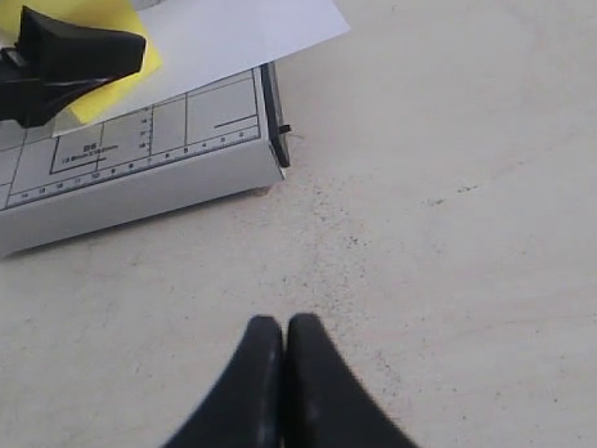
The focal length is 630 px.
Operator: The surface at (44,240) from the surface at (354,278), distance? A rough figure will do.
Robot: 177 millimetres.
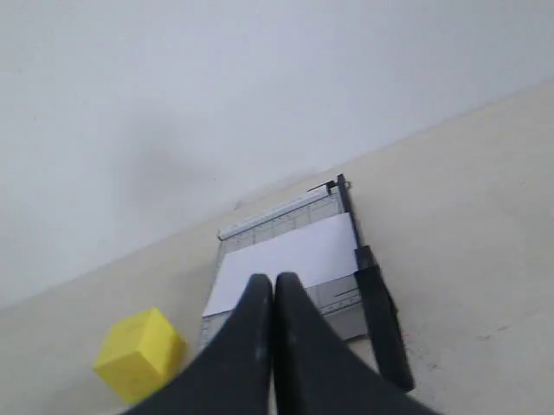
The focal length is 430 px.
Operator: The surface at (538,225) from the surface at (372,393), distance? A rough figure will do.
Robot: 395 millimetres.
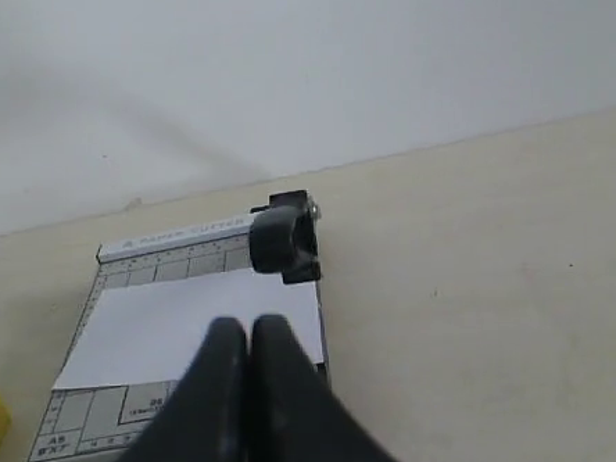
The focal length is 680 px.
Operator: The surface at (543,47) from the surface at (311,82), distance? A rough figure will do.
Robot: 213 millimetres.
